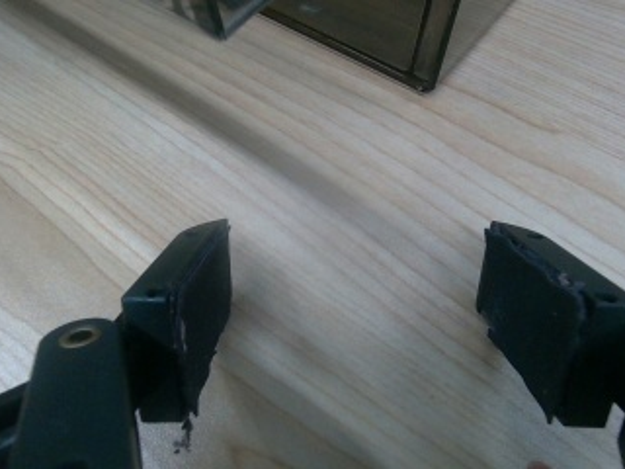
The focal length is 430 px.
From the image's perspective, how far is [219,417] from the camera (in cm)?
9.4

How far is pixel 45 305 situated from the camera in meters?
0.107

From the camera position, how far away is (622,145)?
13.1 centimetres

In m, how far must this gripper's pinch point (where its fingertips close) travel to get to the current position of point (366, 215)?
0.015

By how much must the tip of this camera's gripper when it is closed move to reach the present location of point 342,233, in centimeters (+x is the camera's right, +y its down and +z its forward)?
(-0.1, -0.7, 0.4)

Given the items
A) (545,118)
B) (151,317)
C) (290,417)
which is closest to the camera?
(151,317)

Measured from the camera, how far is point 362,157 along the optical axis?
12.9cm

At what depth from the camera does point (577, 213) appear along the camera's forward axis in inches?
4.70

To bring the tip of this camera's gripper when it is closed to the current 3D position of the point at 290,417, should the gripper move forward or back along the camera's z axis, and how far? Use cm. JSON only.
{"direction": "back", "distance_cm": 1.8}

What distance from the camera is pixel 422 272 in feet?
0.364

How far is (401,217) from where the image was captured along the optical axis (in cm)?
11.9

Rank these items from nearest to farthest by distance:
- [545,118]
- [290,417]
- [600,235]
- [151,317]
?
1. [151,317]
2. [290,417]
3. [600,235]
4. [545,118]

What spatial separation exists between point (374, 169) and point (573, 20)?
109 mm

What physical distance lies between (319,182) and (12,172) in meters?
0.092

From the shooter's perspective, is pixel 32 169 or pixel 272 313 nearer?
pixel 272 313

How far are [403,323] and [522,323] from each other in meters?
0.032

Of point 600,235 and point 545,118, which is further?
point 545,118

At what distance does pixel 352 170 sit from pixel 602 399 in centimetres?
8.3

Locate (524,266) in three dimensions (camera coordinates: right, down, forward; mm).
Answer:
(38, 6, 76)

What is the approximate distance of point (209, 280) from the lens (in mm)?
81

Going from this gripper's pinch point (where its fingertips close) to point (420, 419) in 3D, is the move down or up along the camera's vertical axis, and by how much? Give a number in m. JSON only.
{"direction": "down", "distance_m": 0.035}

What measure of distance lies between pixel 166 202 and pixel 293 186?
0.120 ft

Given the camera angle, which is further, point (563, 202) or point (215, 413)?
point (563, 202)

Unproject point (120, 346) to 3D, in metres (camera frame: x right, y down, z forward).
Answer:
(-0.027, 0.016, 0.060)

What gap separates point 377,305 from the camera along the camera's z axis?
106mm

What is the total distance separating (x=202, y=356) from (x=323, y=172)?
69mm

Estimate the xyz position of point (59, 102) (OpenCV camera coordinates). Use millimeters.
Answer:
(-84, -44, 141)
